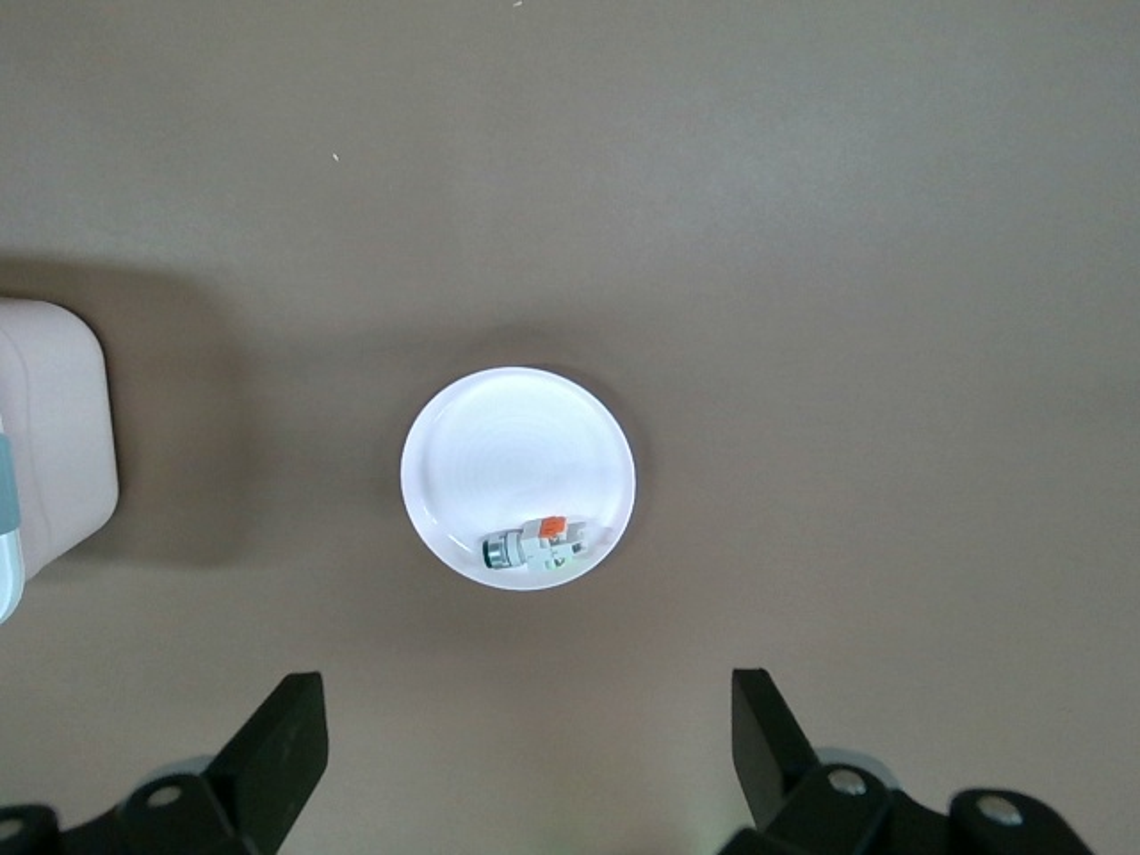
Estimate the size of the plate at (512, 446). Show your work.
Actual size ≈ 18.4 cm
Edge pixels: (401, 479), (635, 479)
Apparent size = 635 - 401 = 234 px
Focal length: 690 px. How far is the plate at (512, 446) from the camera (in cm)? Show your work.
Depth = focal length · actual size / apparent size = 690 · 18.4 / 234 = 54.3 cm
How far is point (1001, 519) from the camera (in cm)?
53.8
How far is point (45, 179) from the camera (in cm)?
51.8
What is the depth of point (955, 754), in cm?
59.8
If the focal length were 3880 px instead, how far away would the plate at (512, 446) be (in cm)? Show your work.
Depth = focal length · actual size / apparent size = 3880 · 18.4 / 234 = 305.1 cm
